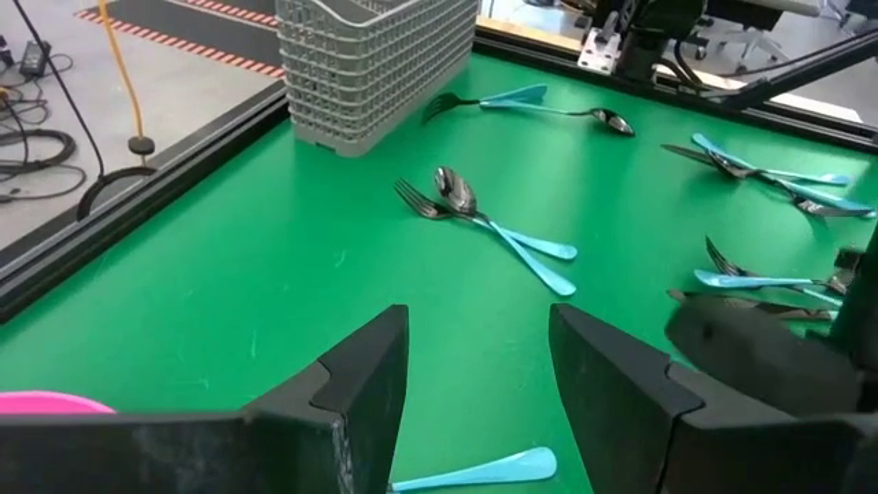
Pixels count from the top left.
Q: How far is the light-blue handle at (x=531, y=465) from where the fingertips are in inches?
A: Roughly 7.4 inches.
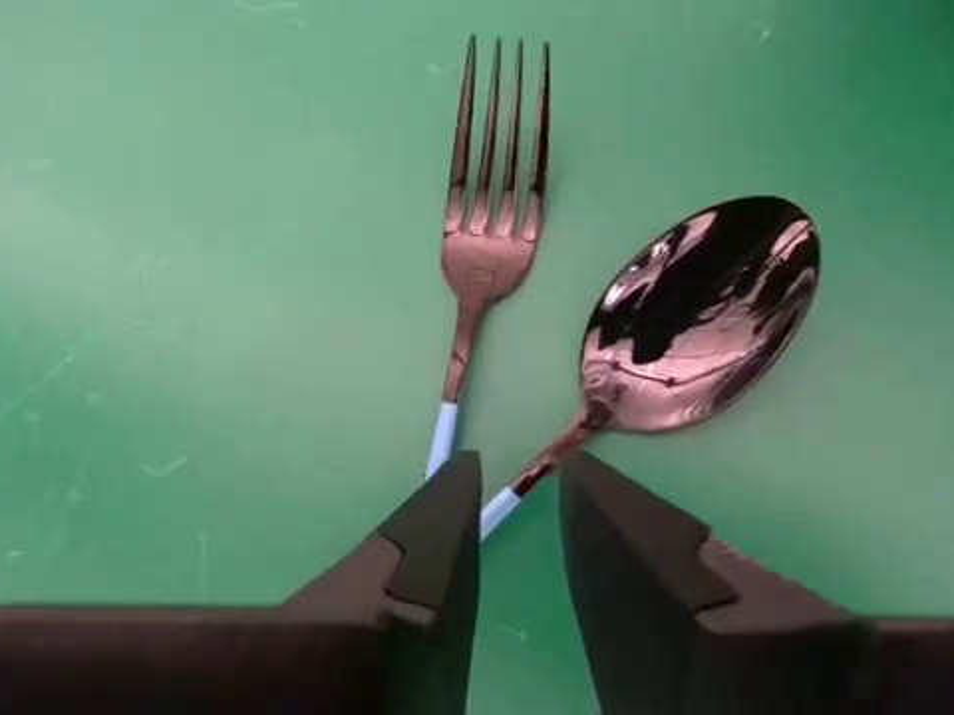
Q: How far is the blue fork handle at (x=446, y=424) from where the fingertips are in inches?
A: Roughly 1.4 inches.
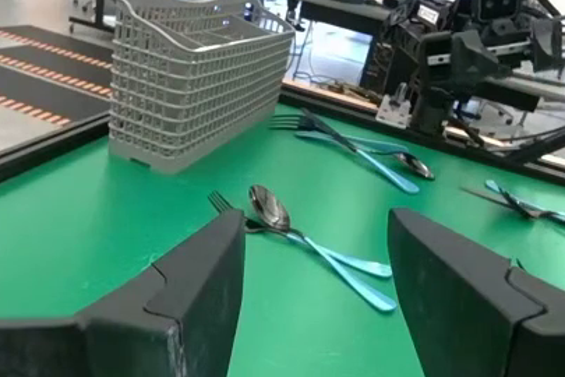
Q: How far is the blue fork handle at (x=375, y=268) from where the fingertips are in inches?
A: Roughly 11.7 inches.
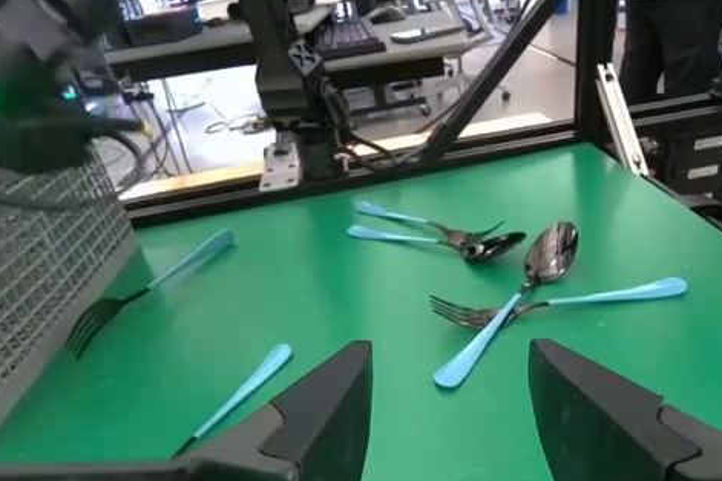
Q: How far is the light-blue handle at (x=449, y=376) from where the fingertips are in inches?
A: Roughly 9.5 inches.
